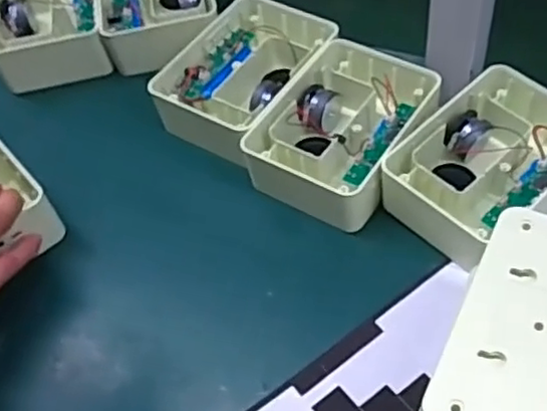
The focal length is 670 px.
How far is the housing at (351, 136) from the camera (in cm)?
54.8
